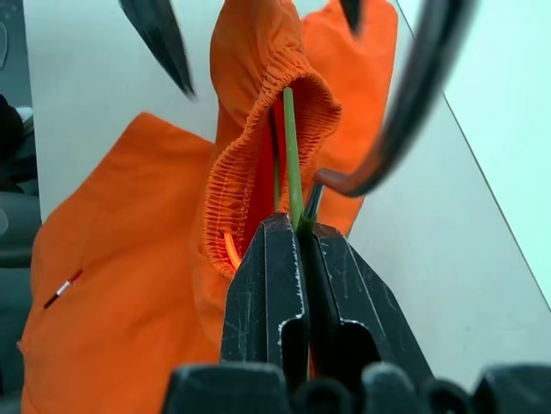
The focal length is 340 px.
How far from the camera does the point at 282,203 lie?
0.419ft

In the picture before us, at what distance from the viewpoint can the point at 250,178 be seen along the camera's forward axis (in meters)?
0.132

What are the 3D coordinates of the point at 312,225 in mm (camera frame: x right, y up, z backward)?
(10, -5, -82)

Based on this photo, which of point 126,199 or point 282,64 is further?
point 126,199

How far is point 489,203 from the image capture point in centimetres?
33.2

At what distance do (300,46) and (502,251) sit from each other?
0.297 meters

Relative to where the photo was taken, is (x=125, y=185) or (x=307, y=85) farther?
(x=125, y=185)

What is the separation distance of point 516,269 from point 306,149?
0.279 meters

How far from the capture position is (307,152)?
0.152 metres

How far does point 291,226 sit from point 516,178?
0.364m

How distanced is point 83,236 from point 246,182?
18.1 cm

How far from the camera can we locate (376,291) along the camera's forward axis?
0.214 ft

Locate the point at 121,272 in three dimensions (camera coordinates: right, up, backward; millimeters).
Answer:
(-110, -49, -248)

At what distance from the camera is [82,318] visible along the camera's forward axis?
23.6 cm

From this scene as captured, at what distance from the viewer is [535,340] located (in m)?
0.290

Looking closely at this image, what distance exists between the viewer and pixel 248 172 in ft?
0.430

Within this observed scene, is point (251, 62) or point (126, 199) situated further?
point (126, 199)

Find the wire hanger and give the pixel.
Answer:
(292, 147)
